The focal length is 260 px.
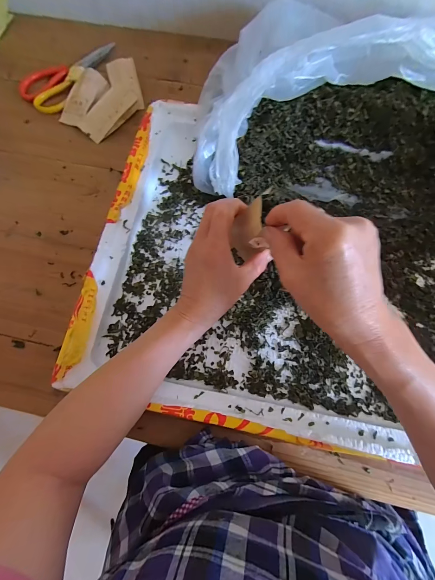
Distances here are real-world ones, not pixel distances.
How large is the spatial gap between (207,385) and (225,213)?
0.203 metres

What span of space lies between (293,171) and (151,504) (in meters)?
0.453

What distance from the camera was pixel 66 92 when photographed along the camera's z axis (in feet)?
1.646

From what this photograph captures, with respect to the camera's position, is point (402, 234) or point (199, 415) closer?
point (199, 415)

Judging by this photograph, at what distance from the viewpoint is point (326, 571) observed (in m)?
0.186

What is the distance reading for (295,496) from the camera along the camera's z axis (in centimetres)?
25.9

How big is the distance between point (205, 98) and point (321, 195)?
22.9cm

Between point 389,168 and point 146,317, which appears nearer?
point 146,317

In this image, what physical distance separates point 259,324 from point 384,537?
0.860 ft

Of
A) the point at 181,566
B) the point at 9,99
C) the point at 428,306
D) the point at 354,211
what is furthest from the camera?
the point at 9,99

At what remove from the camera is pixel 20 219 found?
0.426m

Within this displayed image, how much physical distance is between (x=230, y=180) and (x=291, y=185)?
0.146m

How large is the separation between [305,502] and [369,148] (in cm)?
47.7

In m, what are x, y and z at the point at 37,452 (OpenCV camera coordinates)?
(-0.159, 0.143, 0.233)

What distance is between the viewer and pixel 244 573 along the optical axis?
17.2 centimetres

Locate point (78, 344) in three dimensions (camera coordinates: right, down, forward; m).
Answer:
(-0.164, 0.065, 0.312)

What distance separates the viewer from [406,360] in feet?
0.609

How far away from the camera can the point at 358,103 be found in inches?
14.99

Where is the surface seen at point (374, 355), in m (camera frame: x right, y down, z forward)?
(0.109, 0.045, 0.182)

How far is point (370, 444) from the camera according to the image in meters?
0.280

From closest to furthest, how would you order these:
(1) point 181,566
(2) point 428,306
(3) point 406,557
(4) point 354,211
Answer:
(1) point 181,566, (3) point 406,557, (2) point 428,306, (4) point 354,211

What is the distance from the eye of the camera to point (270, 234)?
0.745ft
